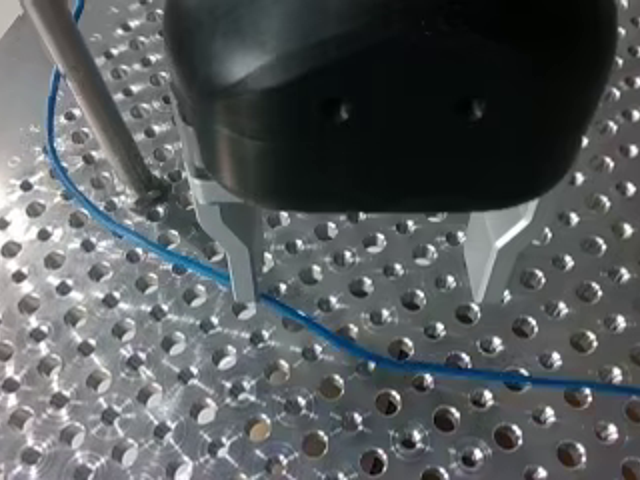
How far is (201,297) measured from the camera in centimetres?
23.1

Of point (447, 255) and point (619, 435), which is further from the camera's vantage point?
point (447, 255)

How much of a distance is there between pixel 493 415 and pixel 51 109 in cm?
23.0

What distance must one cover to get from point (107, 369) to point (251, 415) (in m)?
0.056

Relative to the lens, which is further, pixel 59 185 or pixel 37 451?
pixel 59 185

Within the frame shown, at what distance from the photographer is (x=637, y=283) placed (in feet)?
0.729

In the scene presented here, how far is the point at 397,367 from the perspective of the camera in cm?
21.1

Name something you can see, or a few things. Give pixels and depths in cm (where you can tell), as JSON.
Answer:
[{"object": "blue cable", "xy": [345, 343]}, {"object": "thin upright post", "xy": [83, 91], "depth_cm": 20.2}]

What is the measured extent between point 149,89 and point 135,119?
18mm

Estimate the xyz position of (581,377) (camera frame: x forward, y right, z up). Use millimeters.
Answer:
(206, 89, -47)

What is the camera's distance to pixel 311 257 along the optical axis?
0.236 metres

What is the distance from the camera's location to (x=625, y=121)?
261mm

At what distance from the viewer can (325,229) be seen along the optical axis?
9.58 inches

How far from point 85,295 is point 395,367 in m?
0.121

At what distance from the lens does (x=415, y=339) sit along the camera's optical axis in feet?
0.710

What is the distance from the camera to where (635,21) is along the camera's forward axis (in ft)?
0.954

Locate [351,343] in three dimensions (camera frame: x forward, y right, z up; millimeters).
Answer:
(218, 11, -37)
